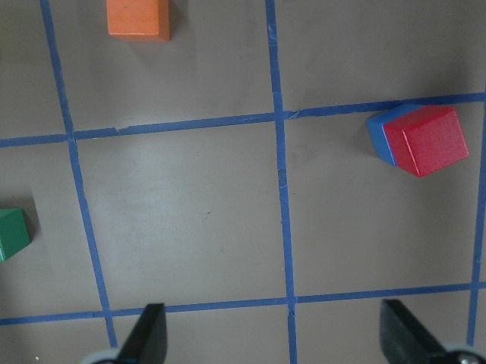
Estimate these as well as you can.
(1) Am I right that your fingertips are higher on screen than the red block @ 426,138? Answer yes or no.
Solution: no
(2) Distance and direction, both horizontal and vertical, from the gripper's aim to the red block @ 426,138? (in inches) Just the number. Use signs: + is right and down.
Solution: +5.9, -3.1
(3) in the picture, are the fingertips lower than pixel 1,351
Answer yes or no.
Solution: no
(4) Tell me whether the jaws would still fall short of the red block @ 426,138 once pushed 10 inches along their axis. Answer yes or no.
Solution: no
